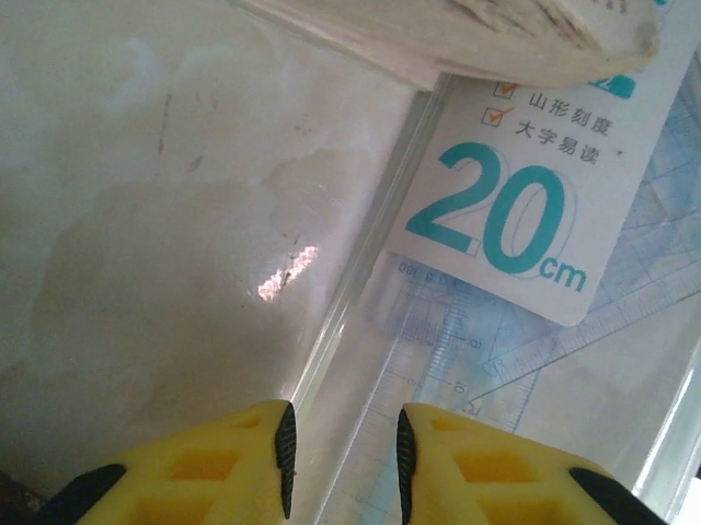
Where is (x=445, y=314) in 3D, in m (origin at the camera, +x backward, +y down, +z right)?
(-0.127, 0.014, 0.030)

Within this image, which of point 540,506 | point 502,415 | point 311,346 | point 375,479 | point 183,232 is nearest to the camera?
point 540,506

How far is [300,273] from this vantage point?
97mm

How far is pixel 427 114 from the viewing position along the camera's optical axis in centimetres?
11.0

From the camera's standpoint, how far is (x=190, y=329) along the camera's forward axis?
0.083 meters

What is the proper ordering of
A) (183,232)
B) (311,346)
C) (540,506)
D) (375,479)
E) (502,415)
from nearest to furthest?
1. (540,506)
2. (183,232)
3. (311,346)
4. (375,479)
5. (502,415)

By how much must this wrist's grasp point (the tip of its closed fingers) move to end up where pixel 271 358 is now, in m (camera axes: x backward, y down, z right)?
(-0.002, -0.014, -0.017)

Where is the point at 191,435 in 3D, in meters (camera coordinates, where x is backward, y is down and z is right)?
(-0.074, 0.029, -0.026)

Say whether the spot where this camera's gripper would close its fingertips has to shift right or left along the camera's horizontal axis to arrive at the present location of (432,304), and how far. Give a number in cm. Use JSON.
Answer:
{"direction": "right", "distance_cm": 2.4}

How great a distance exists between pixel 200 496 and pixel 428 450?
0.035 m

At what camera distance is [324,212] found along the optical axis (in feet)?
0.319

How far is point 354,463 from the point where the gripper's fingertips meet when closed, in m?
0.032

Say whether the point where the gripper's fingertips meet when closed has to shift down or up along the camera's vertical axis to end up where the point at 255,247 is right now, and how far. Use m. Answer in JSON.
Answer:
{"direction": "up", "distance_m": 0.038}

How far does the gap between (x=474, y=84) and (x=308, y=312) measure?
2.70 inches

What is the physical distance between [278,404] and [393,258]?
0.047 metres

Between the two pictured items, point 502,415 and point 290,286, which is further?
point 502,415

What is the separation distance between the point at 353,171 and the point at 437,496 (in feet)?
0.223

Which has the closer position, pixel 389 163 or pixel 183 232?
pixel 183 232

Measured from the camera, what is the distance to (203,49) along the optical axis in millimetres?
74

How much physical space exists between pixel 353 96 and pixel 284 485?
0.084 m

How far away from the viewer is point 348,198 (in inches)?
3.96

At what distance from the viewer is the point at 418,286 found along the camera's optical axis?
0.118 meters

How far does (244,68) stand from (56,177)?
3.7 centimetres

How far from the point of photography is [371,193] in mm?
105

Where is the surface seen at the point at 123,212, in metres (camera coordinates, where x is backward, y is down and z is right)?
(-0.072, -0.009, -0.037)

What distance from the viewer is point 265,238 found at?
0.294ft

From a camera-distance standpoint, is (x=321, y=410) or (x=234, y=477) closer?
(x=234, y=477)
